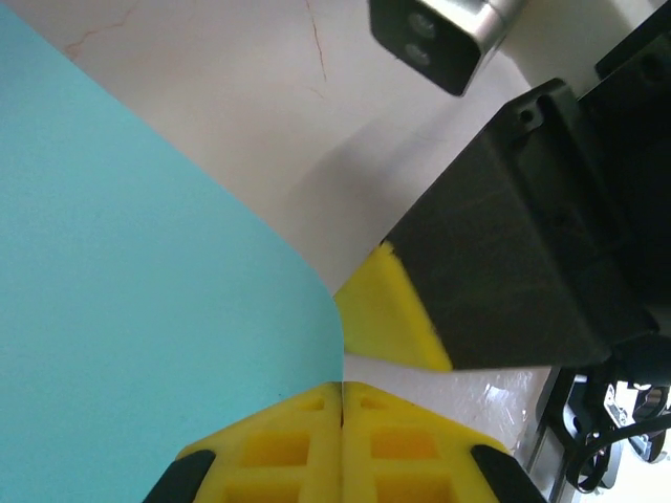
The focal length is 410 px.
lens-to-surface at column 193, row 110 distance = 15.7 centimetres
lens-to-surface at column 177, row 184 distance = 14.8 centimetres
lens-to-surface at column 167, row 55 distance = 15.5 centimetres
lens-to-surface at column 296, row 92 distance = 18.6 centimetres
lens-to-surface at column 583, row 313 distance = 9.0 centimetres
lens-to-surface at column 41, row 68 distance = 13.0 centimetres
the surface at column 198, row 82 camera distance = 16.0 centimetres
